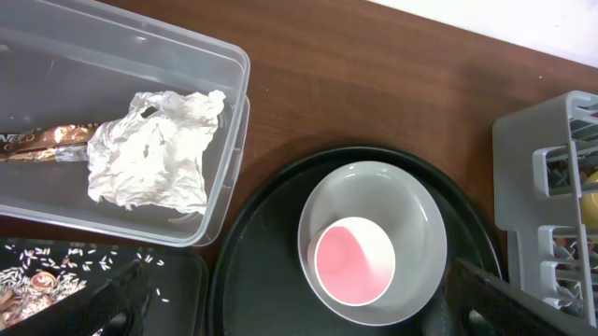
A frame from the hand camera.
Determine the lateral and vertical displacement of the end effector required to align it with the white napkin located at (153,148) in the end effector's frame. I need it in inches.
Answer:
Left 5.6 inches / down 1.6 inches.
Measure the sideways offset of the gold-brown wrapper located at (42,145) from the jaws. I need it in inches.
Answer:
Left 9.9 inches.
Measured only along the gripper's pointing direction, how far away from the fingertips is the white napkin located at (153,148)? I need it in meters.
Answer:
~0.201 meters.
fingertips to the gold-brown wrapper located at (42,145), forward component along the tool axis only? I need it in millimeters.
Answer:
~203 millimeters.
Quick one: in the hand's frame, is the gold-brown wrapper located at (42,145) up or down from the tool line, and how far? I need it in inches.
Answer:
Down 1.4 inches.
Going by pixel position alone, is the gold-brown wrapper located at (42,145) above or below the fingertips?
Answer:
Above.
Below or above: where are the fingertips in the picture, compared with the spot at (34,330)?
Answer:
Above.
